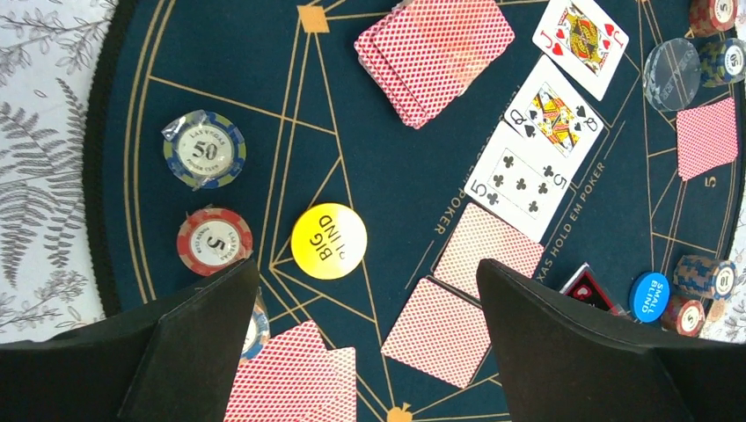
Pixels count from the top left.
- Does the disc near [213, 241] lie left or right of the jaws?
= left
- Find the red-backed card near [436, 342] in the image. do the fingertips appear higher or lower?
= Higher.
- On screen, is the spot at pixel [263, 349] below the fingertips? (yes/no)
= Yes.
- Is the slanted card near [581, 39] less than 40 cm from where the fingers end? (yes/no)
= Yes.
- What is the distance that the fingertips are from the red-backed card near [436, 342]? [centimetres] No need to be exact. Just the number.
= 17
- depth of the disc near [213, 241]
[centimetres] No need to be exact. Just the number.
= 21
